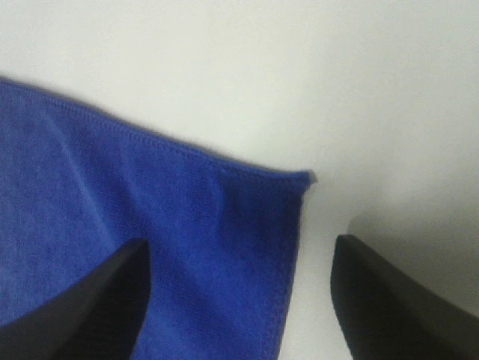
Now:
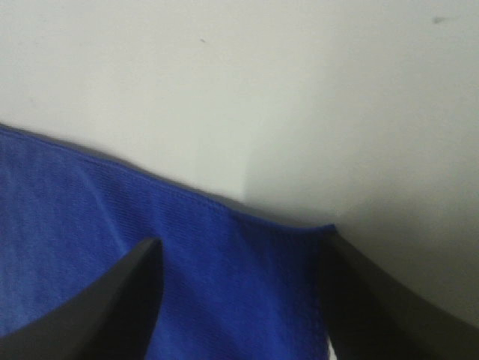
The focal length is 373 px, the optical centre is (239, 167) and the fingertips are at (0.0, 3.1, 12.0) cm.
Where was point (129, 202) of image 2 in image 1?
[97, 149]
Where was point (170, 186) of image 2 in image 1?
[141, 133]
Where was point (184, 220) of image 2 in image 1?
[155, 166]
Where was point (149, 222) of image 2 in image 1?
[117, 168]
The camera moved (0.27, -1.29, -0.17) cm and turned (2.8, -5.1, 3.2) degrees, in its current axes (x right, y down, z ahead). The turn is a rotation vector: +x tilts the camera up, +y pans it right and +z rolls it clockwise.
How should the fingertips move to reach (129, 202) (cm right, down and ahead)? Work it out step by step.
In image 1: (97, 149)
Lens distortion: small
Without the rotation = (97, 149) rotated by (-2.8, 5.1, -3.2) degrees = (134, 174)
Disparity in y = 174 - 202 = -28 px
Pixels from centre = 174 - 167 = 7 px
Depth = (focal length * move down - pixels from centre * move ahead) / disparity = (373 * (-1.29) - 7 * (-0.17)) / (-28) = (-481.17 - (-1.19)) / (-28) = -479.98 / (-28) = 17.1 cm
Right of the camera = (x - centre x) * depth / focal length = (129 - 239) * 17.1 / 373 = -5.0 cm
Down from the camera = (y - centre y) * depth / focal length = (202 - 167) * 17.1 / 373 = 1.6 cm
Offset = (right, down, depth) - fingertips = (-5.0, 1.6, 17.1) - (0.0, 3.1, 12.0) = (-5.0, -1.5, 5.1) cm
Would the fingertips close on that exact spot? no
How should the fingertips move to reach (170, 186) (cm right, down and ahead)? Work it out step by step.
In image 1: (141, 133)
Lens distortion: small
Without the rotation = (141, 133) rotated by (-2.8, 5.1, -3.2) degrees = (175, 156)
Disparity in y = 156 - 186 = -30 px
Pixels from centre = 156 - 167 = -11 px
Depth = (focal length * move down - pixels from centre * move ahead) / disparity = (373 * (-1.29) - (-11) * (-0.17)) / (-30) = (-481.17 - 1.87) / (-30) = -483.04 / (-30) = 16.1 cm
Right of the camera = (x - centre x) * depth / focal length = (170 - 239) * 16.1 / 373 = -3.0 cm
Down from the camera = (y - centre y) * depth / focal length = (186 - 167) * 16.1 / 373 = 0.8 cm
Offset = (right, down, depth) - fingertips = (-3.0, 0.8, 16.1) - (0.0, 3.1, 12.0) = (-3.0, -2.3, 4.1) cm
Would the fingertips close on that exact spot? no
